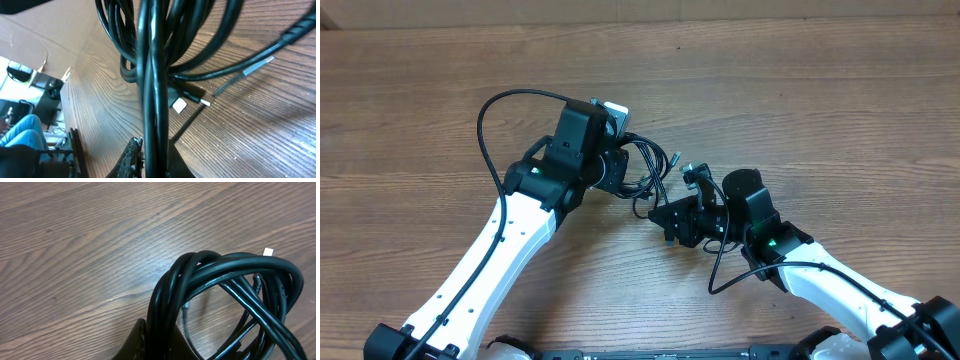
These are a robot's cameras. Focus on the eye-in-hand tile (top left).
In which direction and by how much should the end effector translate sideways to align with the plug at pixel (194, 95)?
A: left 5.5 centimeters
B: right 5.5 centimeters
B: right 5.5 centimeters
What distance along the pointing axis separates the jaws from the plug at pixel (194, 95)?
A: 8.5 centimeters
B: 13.7 centimeters
B: 13.7 centimeters
